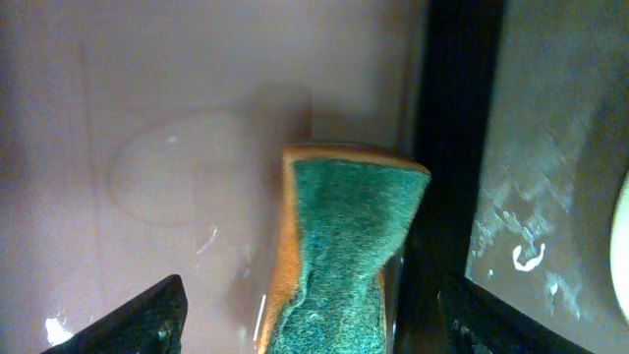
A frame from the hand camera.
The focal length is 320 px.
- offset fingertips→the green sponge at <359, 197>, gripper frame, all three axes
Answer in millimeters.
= 16 right, 17 up, 26 forward
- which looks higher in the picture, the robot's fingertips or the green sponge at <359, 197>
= the green sponge at <359, 197>
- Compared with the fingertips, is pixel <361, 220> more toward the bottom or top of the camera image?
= top
